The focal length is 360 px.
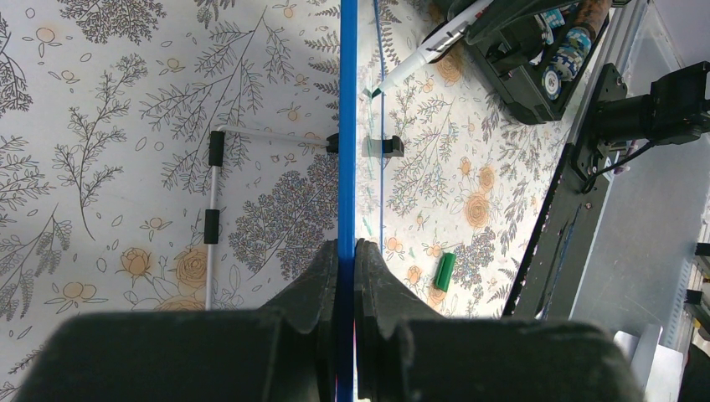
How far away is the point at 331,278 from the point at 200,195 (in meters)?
0.208

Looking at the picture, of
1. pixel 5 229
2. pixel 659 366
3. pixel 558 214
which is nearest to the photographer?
pixel 5 229

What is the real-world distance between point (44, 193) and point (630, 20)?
0.837 meters

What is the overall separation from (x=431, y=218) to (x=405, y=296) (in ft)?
1.020

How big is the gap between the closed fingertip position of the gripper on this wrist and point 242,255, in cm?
16.7

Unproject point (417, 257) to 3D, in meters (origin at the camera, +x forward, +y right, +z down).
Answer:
(0.381, 0.064, 0.056)

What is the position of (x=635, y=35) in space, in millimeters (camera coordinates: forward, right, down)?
(625, 488, -297)

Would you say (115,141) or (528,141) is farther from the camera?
(528,141)

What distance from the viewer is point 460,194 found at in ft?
1.354

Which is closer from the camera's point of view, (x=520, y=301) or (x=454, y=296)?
(x=454, y=296)

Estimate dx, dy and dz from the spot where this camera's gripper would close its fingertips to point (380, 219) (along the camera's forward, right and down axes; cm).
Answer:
(20.4, 2.5, -0.5)

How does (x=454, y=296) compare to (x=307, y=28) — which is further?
(x=454, y=296)

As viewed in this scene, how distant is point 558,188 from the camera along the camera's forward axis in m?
0.509

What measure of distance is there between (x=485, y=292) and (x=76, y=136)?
42.3 centimetres

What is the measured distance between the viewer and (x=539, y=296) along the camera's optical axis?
0.488 metres

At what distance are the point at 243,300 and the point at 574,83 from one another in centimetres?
45.1

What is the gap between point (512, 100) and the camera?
429mm

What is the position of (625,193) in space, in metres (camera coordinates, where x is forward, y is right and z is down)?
(0.611, 0.461, -0.019)

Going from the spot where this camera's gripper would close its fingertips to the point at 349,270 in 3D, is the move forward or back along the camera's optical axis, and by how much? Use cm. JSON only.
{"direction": "back", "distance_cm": 3.4}

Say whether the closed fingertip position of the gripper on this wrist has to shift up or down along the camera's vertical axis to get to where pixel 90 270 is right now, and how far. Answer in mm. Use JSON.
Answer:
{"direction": "down", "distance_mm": 25}

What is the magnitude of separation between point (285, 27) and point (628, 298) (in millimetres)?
691

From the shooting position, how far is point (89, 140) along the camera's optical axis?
0.237 metres

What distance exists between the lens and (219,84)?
279 mm

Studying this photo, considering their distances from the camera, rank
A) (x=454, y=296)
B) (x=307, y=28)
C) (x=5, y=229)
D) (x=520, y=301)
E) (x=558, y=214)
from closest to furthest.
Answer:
(x=5, y=229) < (x=307, y=28) < (x=454, y=296) < (x=520, y=301) < (x=558, y=214)

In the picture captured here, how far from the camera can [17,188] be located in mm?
220

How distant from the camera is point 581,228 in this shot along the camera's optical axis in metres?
0.539

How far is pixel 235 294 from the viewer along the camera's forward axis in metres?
0.286
